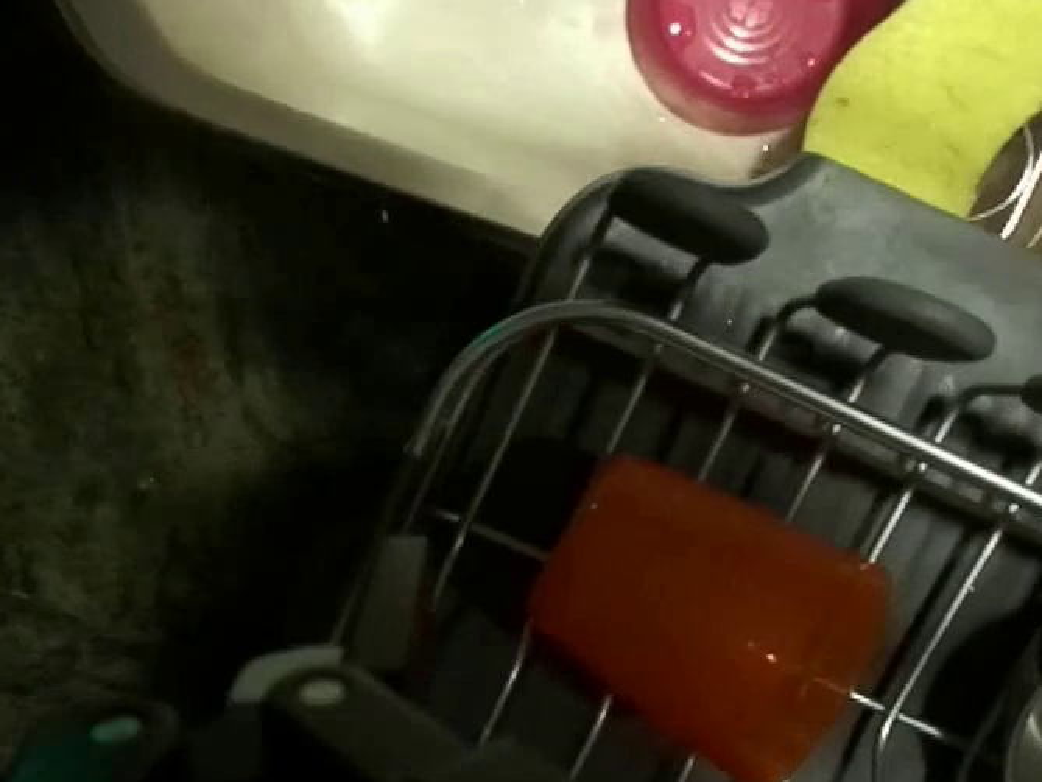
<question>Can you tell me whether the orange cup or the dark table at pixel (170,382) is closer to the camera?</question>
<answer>orange cup</answer>
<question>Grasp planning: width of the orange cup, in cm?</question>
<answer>8.9</answer>
